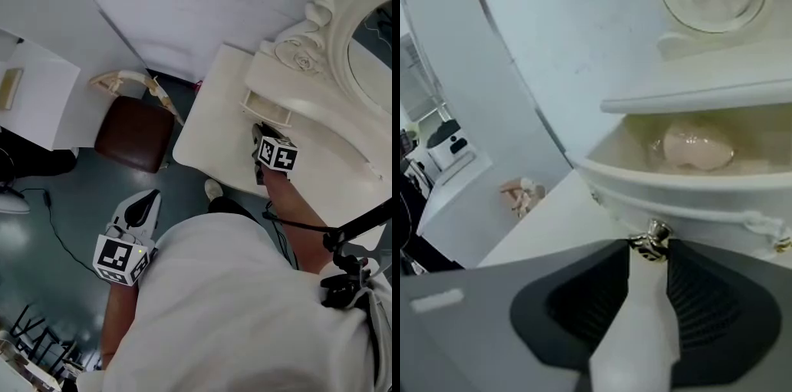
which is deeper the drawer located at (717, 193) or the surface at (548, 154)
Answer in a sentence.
That would be the surface at (548, 154).

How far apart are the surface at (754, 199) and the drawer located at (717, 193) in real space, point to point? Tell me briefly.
Straight line: 0.9 inches.

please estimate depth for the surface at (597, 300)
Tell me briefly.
Somewhere near 3.6 inches.

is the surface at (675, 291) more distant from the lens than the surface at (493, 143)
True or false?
false

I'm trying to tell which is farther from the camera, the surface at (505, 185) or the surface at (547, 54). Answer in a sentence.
The farther one is the surface at (505, 185).

